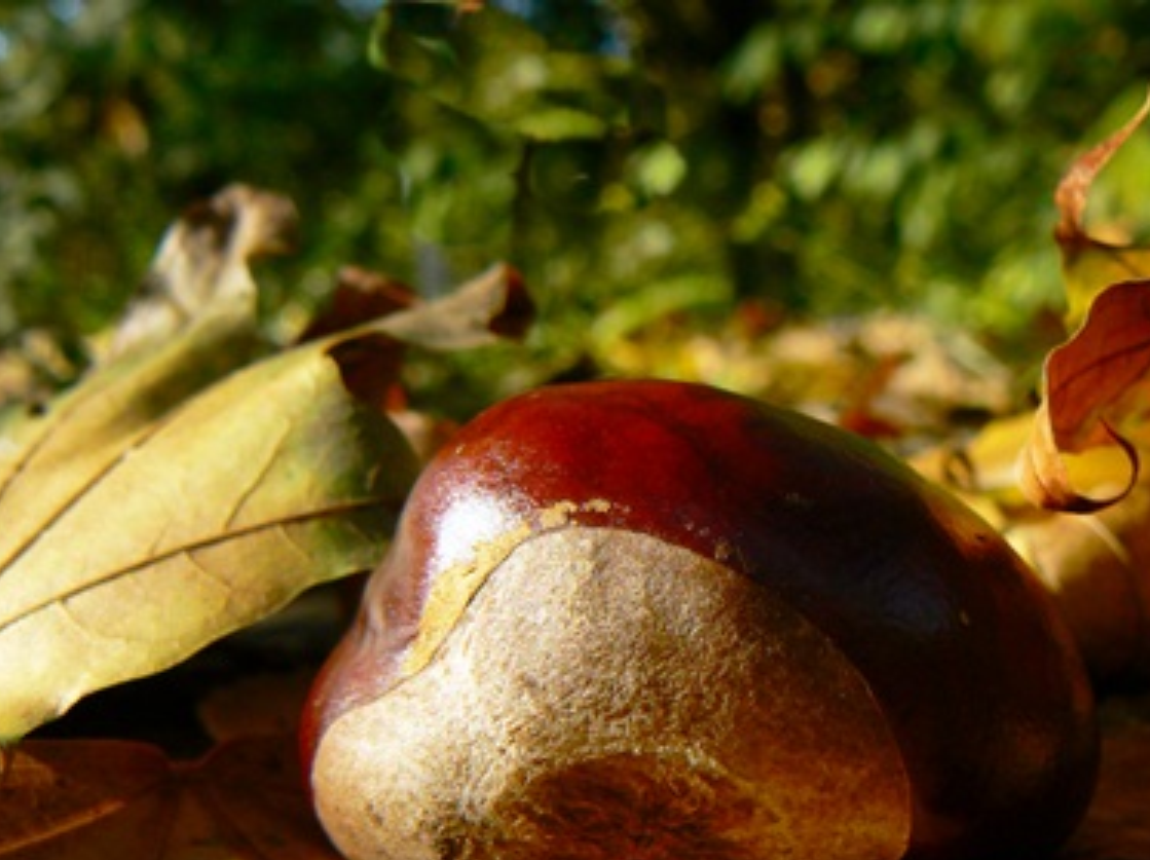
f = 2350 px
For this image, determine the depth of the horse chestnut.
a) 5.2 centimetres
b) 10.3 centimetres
b)
